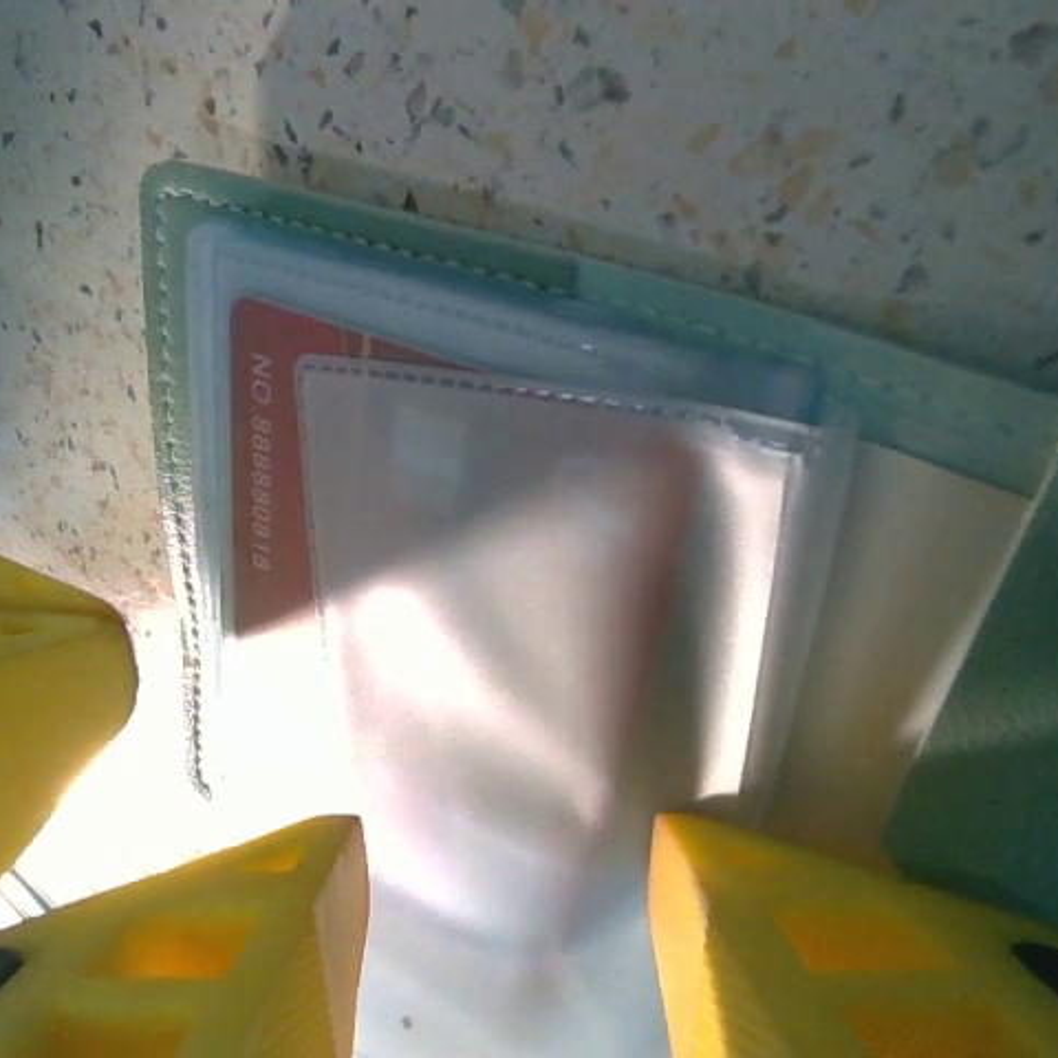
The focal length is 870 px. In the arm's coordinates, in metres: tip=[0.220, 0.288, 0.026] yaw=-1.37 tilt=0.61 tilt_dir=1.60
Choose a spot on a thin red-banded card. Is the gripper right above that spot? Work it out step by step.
Thin red-banded card: at (258, 375)
Where the gripper would land: (543, 821)
Gap right in the picture ≈ -0.036 m
Gap up in the picture ≈ 0.048 m
Picture right, in the arm's axes = (cos(yaw), sin(yaw)) = (cos(-1.37), sin(-1.37)) = (0.199, -0.980)
Picture up, in the arm's axes = (-sin(yaw), cos(yaw)) = (0.980, 0.199)
Move = gap right × picture right + gap up × picture up = -0.036 × (0.199, -0.980) + 0.048 × (0.980, 0.199) = (0.040, 0.045) m
Target = tip + move = (0.220, 0.288) + (0.040, 0.045) = (0.260, 0.333) m
Length of the move = √(0.040² + 0.045²) = 0.060 m
Lined up (within 0.02 m)? 0.060 ≥ 0.02, so no
